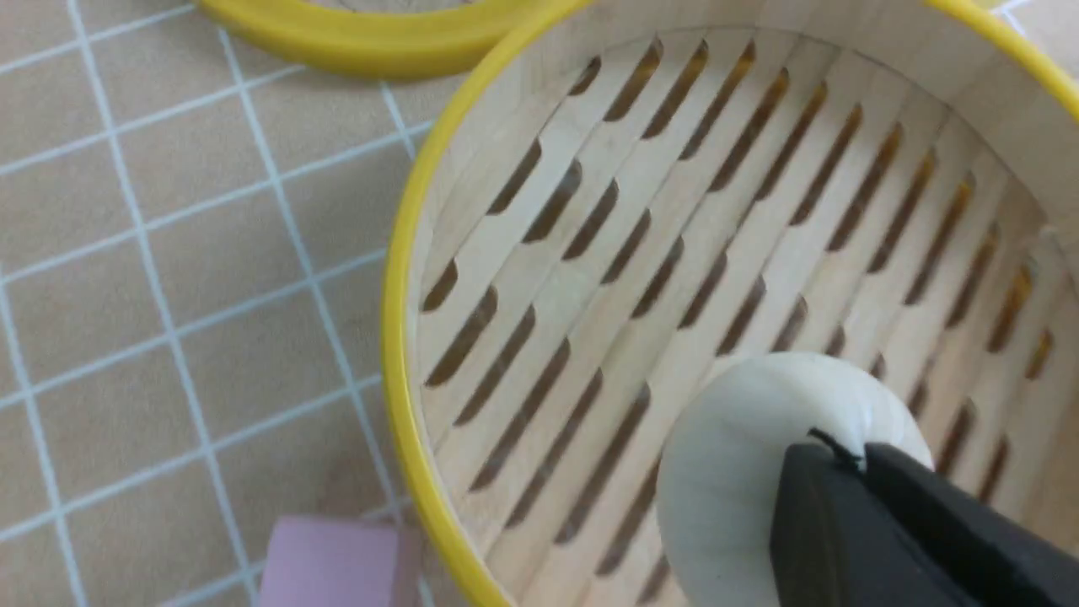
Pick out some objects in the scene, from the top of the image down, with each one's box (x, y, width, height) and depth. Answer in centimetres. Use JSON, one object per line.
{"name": "bamboo steamer basket", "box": [384, 0, 695, 607], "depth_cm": 25.1}
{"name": "pink block", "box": [260, 517, 161, 90], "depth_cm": 20.7}

